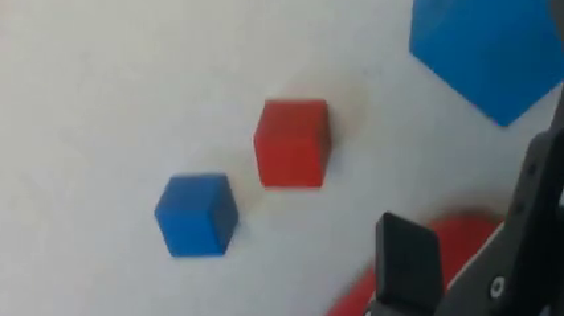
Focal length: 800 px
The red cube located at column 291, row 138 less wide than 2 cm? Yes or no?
No
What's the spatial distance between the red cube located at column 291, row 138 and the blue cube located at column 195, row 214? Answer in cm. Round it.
Somewhere around 7 cm.
